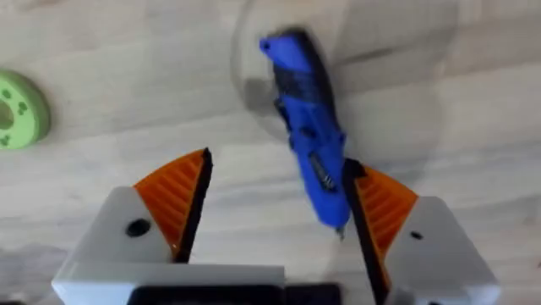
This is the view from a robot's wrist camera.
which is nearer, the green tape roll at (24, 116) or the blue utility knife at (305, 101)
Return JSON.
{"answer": "blue utility knife"}

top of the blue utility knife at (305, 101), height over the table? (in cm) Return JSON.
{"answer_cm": 4.2}

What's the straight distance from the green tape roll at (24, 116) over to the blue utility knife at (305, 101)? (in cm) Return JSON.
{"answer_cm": 30.4}

